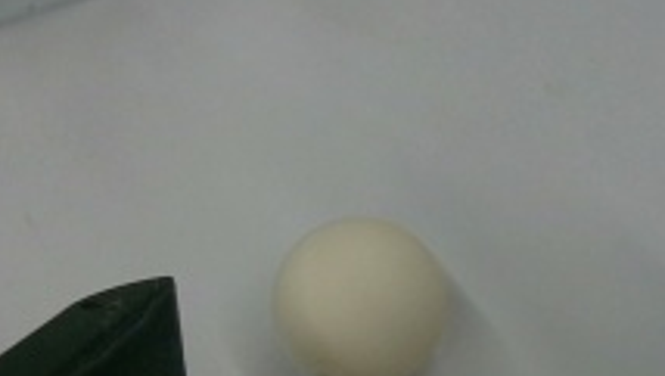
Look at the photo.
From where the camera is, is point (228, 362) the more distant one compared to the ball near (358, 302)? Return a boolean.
True
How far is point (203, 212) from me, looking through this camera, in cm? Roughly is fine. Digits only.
20
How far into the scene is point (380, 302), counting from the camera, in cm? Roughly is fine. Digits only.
14
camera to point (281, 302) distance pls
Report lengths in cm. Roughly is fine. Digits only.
15
